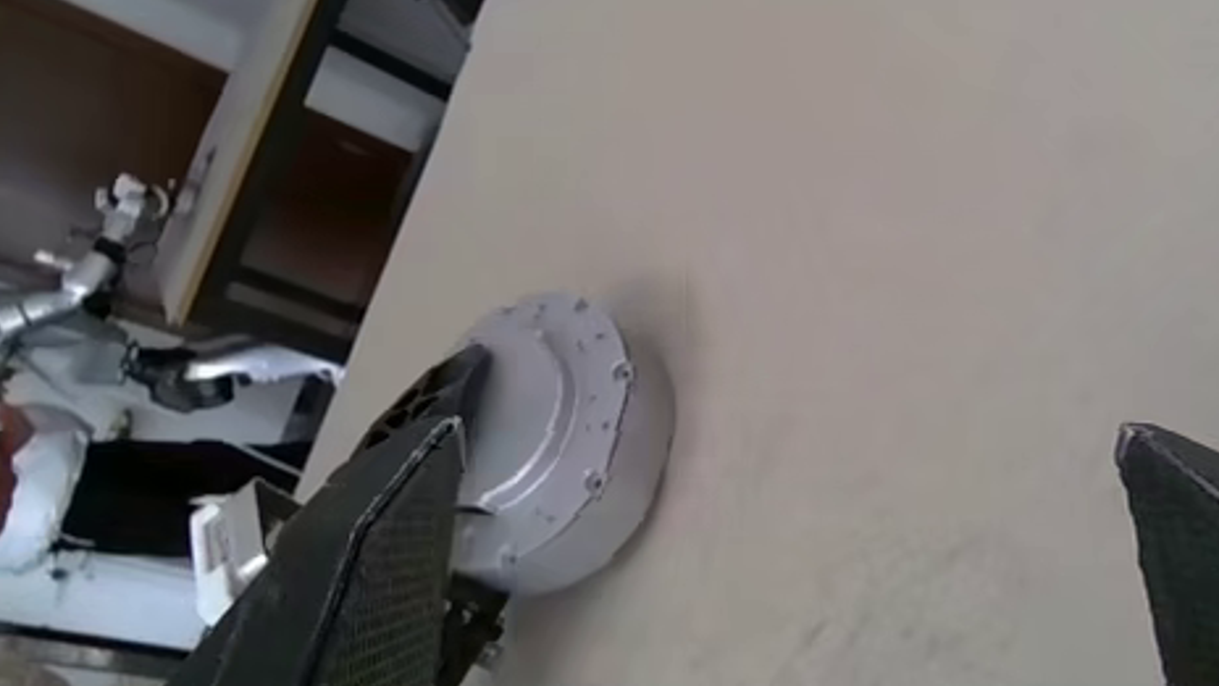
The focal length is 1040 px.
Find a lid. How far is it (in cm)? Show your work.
Pixel: (534, 421)
Endpoints: (556, 589), (574, 296)
Size in pixels = sqrt((574 - 556)^2 + (589 - 296)^2) = 294 px
Real size ≈ 8.7 cm
Distance = focal length * real size / size in pixels = 1040 * 8.7 / 294 = 30.8 cm
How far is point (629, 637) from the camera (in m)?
0.287
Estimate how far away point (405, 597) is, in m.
0.086
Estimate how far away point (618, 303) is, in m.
0.368
